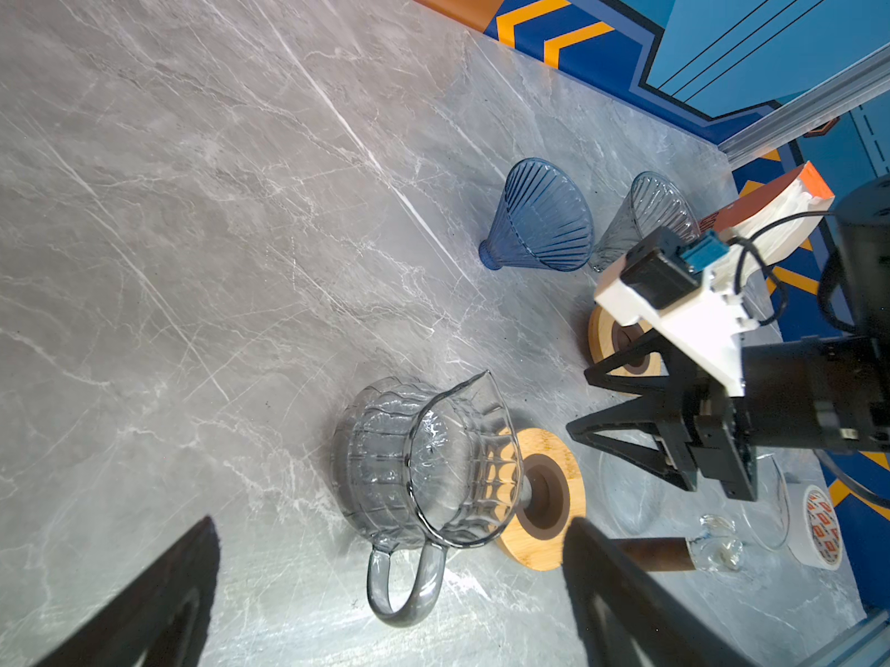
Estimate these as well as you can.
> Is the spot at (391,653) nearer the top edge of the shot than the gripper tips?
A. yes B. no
B
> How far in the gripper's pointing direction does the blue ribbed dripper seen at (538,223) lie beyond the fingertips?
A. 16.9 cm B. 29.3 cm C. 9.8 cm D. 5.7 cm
B
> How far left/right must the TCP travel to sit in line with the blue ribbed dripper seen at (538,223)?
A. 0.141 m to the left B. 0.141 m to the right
B
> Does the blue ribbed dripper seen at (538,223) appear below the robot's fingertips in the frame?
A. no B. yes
A
